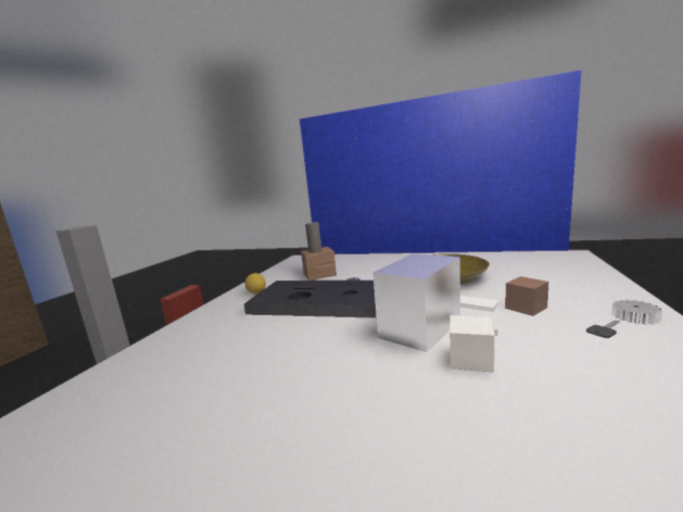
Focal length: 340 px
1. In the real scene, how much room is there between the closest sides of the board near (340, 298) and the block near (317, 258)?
2.1 inches
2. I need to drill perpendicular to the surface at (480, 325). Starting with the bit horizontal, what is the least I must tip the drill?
90°
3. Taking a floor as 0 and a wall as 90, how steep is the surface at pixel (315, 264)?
90°
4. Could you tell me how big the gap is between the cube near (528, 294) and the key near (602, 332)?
2.4 inches
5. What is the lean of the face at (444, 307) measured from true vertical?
0°
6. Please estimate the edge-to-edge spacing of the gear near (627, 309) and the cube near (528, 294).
2.7 inches
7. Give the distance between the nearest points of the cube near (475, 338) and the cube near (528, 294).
4.6 inches
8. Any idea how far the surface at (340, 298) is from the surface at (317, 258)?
7.3 inches
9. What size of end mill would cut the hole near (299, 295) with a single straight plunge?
1.6 inches
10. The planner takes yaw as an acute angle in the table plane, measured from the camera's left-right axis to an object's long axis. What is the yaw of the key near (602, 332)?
30°
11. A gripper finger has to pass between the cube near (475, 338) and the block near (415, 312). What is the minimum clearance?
0.8 inches
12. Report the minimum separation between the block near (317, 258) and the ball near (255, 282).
3.5 inches
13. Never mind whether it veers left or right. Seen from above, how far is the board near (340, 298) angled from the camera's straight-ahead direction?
73°
